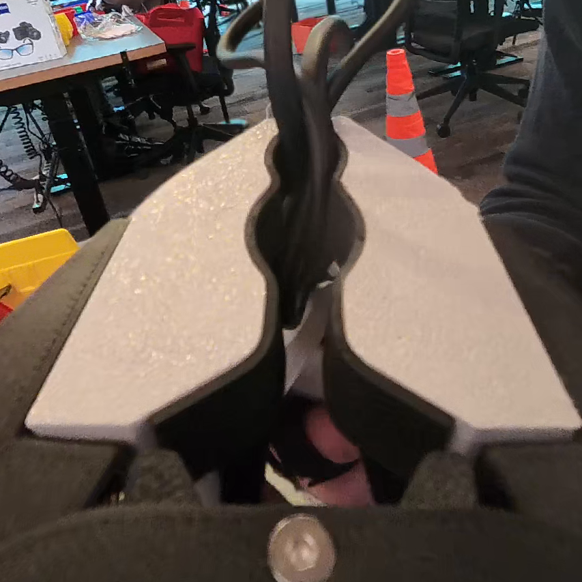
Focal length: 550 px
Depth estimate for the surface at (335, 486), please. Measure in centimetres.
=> About 21.0 centimetres.
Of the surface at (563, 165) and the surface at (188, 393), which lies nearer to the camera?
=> The surface at (188, 393).
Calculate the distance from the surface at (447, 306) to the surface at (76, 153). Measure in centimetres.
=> About 188.1 centimetres.
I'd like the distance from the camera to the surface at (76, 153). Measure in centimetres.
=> About 175.4 centimetres.
